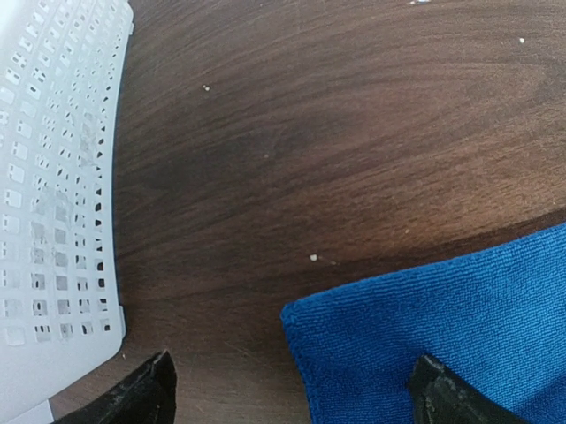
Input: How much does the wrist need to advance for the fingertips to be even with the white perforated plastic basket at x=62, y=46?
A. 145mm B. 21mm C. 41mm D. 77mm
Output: D.
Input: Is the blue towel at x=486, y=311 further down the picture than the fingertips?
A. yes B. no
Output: B.
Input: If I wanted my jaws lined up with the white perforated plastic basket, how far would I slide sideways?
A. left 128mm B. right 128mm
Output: A.
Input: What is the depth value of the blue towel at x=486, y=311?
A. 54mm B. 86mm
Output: B.
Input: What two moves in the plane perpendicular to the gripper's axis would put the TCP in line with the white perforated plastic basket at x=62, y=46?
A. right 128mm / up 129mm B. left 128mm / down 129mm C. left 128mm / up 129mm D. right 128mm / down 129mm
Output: C.
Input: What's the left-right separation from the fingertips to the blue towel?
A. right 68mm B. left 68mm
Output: A.
